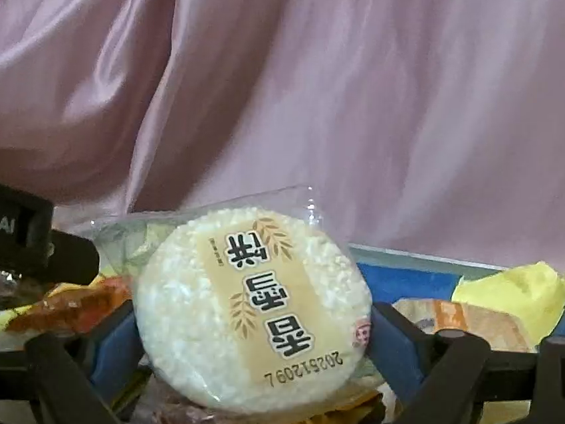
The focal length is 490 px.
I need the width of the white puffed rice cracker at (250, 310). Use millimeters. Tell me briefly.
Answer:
Width-wise, the white puffed rice cracker at (250, 310) comes in at 63 millimeters.
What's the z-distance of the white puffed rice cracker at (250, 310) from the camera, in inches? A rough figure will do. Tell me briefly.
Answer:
Looking through the camera, the white puffed rice cracker at (250, 310) is about 5 inches away.
